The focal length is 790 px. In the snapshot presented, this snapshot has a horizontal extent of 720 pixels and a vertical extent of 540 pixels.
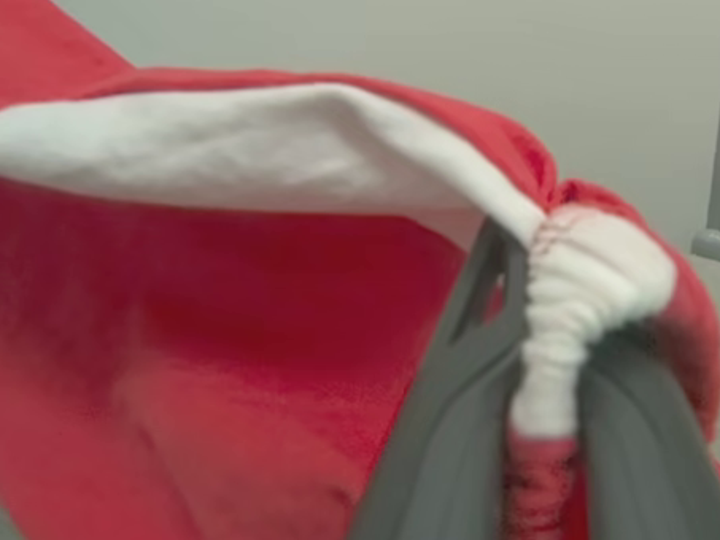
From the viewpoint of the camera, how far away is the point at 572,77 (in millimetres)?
730

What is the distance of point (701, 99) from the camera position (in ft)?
2.174

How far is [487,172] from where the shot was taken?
0.328 feet

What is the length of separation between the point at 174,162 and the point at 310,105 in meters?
0.028

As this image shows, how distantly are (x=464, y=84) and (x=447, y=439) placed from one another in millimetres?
754

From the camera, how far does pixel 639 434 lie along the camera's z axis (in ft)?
0.224

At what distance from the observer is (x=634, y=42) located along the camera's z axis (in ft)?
2.217

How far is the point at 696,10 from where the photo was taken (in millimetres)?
629

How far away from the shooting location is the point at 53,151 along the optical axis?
0.142 meters

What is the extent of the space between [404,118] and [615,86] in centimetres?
66.3

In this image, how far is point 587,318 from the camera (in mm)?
78

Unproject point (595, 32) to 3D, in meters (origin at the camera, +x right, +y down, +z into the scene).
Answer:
(0.219, -0.223, 0.695)

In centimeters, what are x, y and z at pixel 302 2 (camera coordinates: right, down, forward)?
(-6.6, -30.3, 88.7)

